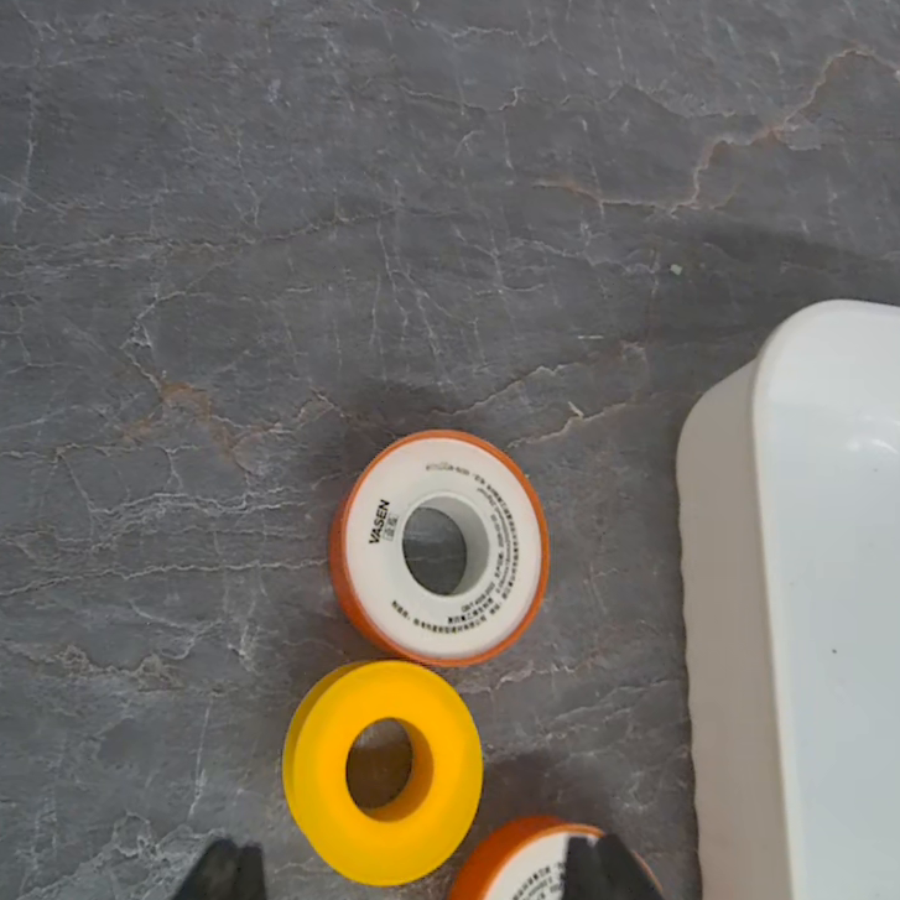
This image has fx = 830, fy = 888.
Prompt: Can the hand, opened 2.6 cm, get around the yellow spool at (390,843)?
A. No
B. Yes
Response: A. No

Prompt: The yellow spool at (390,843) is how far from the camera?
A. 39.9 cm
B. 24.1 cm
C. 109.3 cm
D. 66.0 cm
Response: B. 24.1 cm

